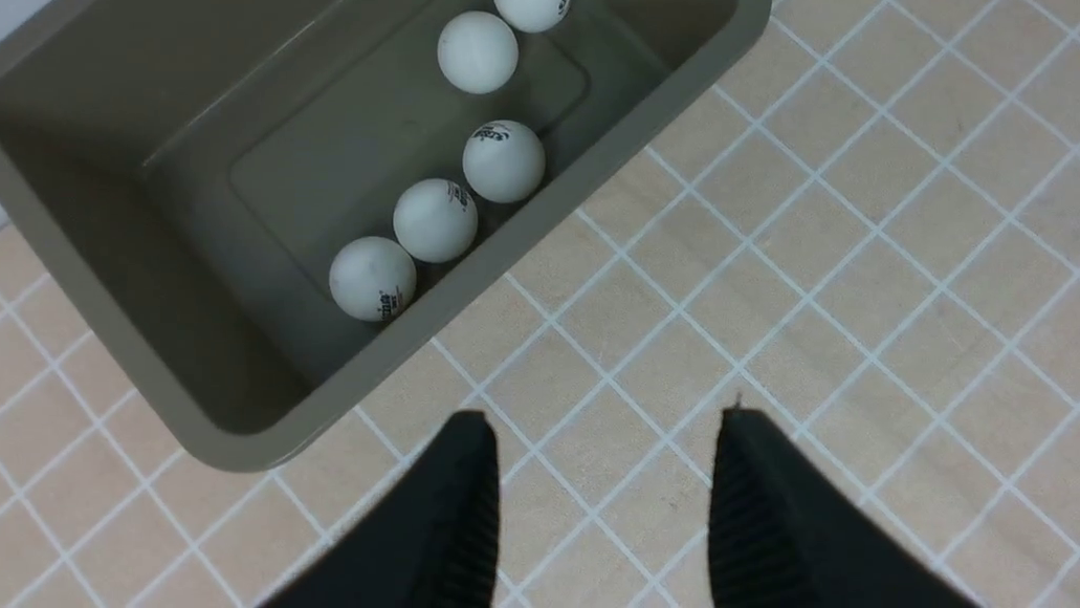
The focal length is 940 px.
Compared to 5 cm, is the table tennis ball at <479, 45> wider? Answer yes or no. no
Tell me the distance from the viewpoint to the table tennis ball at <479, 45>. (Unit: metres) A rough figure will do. Depth: 0.46 m.
